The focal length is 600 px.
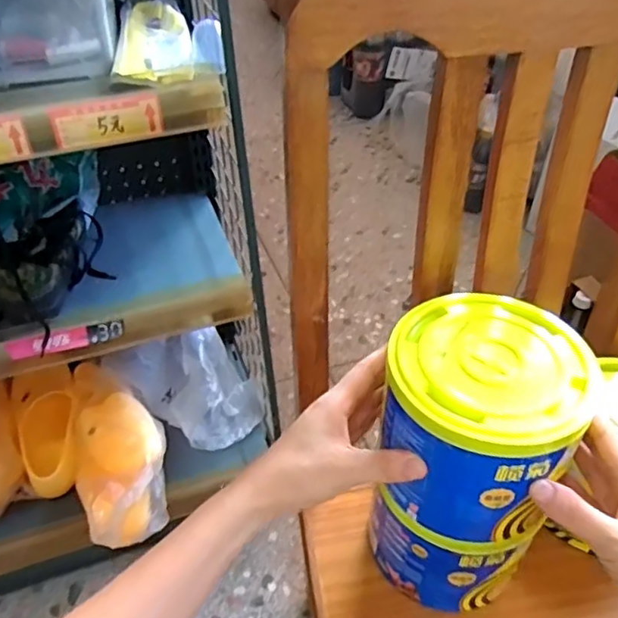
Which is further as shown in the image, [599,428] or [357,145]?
[357,145]

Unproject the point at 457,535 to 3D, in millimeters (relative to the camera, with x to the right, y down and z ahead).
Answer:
(103, 158, 415)

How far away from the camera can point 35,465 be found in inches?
35.36

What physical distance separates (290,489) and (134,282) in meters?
0.434

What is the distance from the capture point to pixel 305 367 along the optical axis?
0.496 metres

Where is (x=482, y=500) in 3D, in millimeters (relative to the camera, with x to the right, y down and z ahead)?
(112, 123, 384)

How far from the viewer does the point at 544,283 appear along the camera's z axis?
47.8cm

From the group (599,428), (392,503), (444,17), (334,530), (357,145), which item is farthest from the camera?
(357,145)

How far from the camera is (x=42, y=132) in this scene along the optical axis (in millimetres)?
543

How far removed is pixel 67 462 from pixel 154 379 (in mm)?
172

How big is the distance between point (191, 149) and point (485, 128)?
3.108 feet

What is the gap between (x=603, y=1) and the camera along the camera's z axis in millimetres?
365

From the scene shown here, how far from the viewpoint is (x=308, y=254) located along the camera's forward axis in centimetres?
42.8

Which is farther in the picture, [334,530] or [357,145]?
[357,145]

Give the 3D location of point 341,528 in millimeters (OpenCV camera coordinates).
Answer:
(30, 202, 551)

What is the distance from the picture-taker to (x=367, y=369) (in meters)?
0.437

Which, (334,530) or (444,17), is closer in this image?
(444,17)

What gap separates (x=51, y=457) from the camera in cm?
90.7

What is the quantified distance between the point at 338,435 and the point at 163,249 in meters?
0.471

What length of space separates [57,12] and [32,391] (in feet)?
1.749

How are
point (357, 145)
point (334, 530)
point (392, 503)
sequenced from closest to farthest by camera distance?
point (392, 503), point (334, 530), point (357, 145)

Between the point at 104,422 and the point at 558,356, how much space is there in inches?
26.06

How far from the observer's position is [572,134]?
41.9cm
